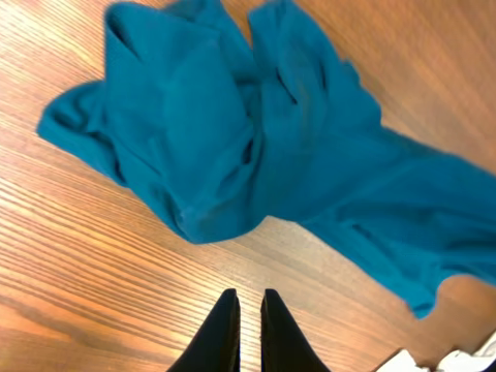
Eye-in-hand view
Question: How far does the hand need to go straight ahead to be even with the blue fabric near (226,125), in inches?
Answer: Looks like 8.9 in.

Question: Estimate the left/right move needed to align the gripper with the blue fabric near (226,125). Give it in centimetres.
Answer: About 2.4 cm left, I think.

